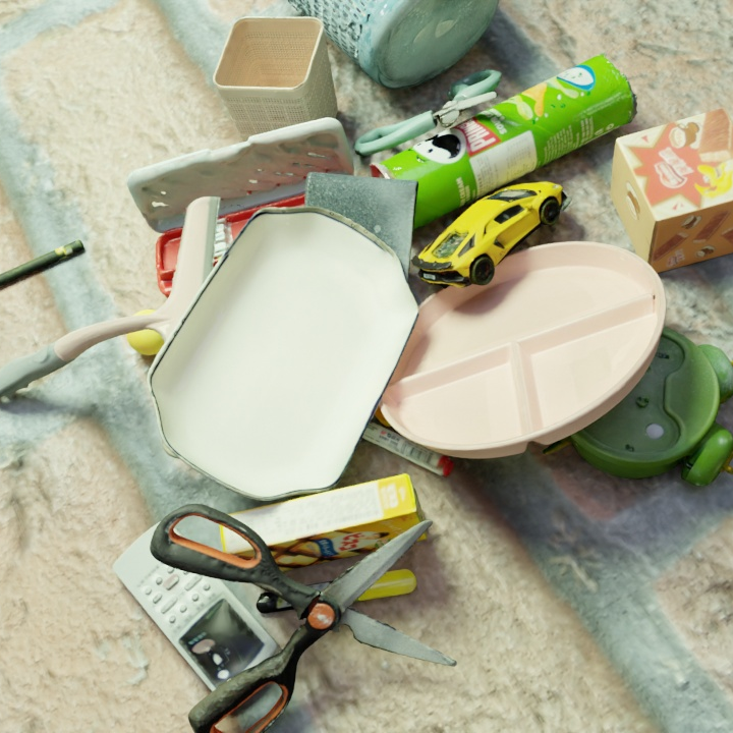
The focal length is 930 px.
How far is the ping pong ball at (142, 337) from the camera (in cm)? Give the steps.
Opposite edges: (144, 309), (144, 356)
Real span across the line of sight: about 4.2 cm
Span in pixels = 356 - 309 = 47 px
Distance = focal length * real span / span in pixels = 930 * 4.2 / 47 = 83.1 cm
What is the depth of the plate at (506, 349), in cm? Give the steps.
Opposite edges: (388, 424), (661, 282)
Real span across the line of sight: about 23.6 cm
Span in pixels = sqrt((661 - 388)^2 + (424 - 282)^2) = 308 px
Distance = focal length * real span / span in pixels = 930 * 23.6 / 308 = 71.3 cm
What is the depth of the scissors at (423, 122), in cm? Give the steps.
Opposite edges: (357, 154), (500, 72)
Real span across the line of sight: about 15.2 cm
Span in pixels = sqrt((500 - 357)^2 + (154 - 72)^2) = 165 px
Distance = focal length * real span / span in pixels = 930 * 15.2 / 165 = 85.7 cm
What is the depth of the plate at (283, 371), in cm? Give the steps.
Opposite edges: (362, 227), (214, 481)
Real span across the line of sight: about 22.8 cm
Span in pixels = sqrt((362 - 214)^2 + (481 - 227)^2) = 294 px
Distance = focal length * real span / span in pixels = 930 * 22.8 / 294 = 72.1 cm
